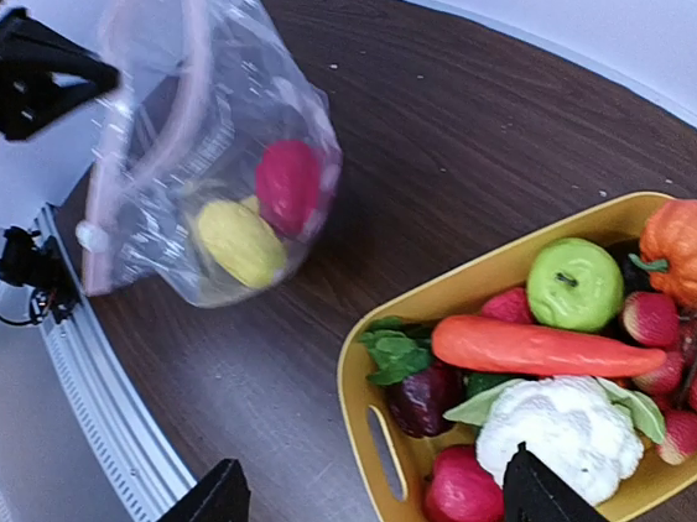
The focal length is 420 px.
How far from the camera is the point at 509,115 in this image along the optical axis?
454 mm

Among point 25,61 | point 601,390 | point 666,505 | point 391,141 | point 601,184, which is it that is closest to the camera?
point 25,61

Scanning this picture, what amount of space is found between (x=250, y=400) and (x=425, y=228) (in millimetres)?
268

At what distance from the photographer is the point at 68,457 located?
501 mm

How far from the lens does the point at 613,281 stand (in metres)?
0.255

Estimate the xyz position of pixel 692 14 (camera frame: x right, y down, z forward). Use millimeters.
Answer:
(362, -263, 284)

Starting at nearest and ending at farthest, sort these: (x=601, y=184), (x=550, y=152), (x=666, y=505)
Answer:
(x=666, y=505)
(x=601, y=184)
(x=550, y=152)

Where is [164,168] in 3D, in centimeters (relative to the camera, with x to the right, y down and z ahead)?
(-10.8, -5.3, 22.6)

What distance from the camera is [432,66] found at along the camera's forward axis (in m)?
0.517

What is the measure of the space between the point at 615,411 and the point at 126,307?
0.596 meters

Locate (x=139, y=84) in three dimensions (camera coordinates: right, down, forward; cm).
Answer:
(-12.8, -10.6, 21.8)

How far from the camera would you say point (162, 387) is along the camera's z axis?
0.486 m

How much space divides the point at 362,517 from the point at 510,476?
1.115ft

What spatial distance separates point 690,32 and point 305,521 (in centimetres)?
67.2

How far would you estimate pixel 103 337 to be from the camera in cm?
55.1

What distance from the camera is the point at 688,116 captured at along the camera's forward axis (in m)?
0.377

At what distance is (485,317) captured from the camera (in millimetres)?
306

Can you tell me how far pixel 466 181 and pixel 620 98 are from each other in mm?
234

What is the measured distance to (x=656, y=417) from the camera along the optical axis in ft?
0.602

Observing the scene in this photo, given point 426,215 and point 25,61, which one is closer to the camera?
point 25,61

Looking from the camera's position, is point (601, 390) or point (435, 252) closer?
point (601, 390)

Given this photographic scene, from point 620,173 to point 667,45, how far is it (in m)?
0.177

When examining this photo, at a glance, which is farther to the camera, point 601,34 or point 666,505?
point 601,34
